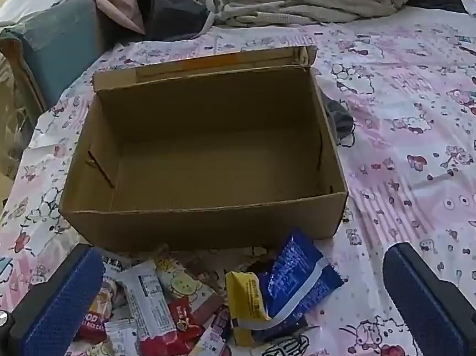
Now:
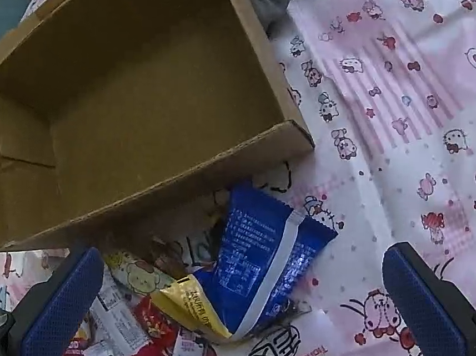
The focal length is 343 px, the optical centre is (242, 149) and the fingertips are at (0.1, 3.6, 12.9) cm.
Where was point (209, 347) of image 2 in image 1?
[226, 346]
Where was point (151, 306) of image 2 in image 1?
[186, 305]
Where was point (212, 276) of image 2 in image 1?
[267, 277]
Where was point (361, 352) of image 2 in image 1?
out of view
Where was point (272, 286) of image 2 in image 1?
[301, 297]
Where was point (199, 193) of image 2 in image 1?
[241, 243]
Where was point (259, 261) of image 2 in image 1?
[298, 277]
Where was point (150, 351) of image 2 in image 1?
[173, 337]
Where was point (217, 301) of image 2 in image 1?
[266, 293]
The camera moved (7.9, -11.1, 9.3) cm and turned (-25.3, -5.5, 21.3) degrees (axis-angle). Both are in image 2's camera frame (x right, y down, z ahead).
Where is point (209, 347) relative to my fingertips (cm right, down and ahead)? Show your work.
Same point in image 1: (226, 346)
Lens distortion: noticeable, but triangulation still works here
Corrected for the turn = (226, 346) rotated by (25.3, 5.5, -21.3) degrees = (297, 168)
Shift in y = 168 - 347 = -179 px
Pixels from centre = 168 - 149 = 19 px
Depth = (focal length * move down - pixels from centre * move ahead) / shift = (343 * (-11.1) - 19 * 9.3) / (-179) = (-3807.3 - 176.7) / (-179) = -3984 / (-179) = 22.3 cm
Right of the camera ≈ -2.5 cm
Down from the camera ≈ 14.7 cm
From the fingertips = (right, down, depth) - fingertips = (-2.5, 14.7, 22.3) - (0.1, 3.6, 12.9) = (-2.6, 11.1, 9.4) cm
Would closing now pinch that exact spot? no
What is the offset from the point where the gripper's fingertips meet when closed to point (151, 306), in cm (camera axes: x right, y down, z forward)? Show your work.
Same point in image 1: (186, 305)
Lens distortion: noticeable, but triangulation still works here
Corrected for the turn = (186, 305) rotated by (25.3, 5.5, -21.3) degrees = (251, 149)
Shift in y = 149 - 306 = -157 px
Pixels from centre = 149 - 149 = 0 px
Depth = (focal length * move down - pixels from centre * move ahead) / shift = (343 * (-11.1) - 0 * 9.3) / (-157) = (-3807.3 - 0) / (-157) = -3807.3 / (-157) = 24.3 cm
Right of the camera ≈ -7.2 cm
Down from the camera ≈ 12.4 cm
From the fingertips = (right, down, depth) - fingertips = (-7.2, 12.4, 24.3) - (0.1, 3.6, 12.9) = (-7.3, 8.8, 11.4) cm
Would closing now pinch that exact spot? no
